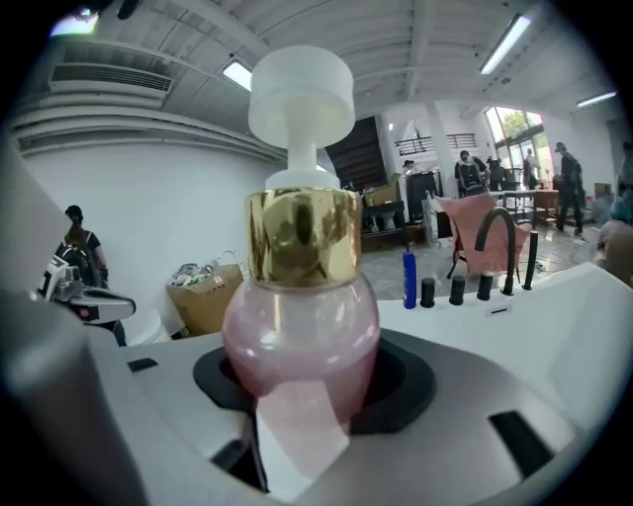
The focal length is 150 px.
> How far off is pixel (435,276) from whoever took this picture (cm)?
139.9 centimetres
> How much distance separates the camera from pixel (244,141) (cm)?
225.2 centimetres
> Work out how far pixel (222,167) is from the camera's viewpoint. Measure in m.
2.172 metres
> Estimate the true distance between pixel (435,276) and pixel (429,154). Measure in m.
7.722 metres
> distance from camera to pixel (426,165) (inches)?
225.6 inches
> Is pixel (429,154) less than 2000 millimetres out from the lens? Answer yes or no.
no
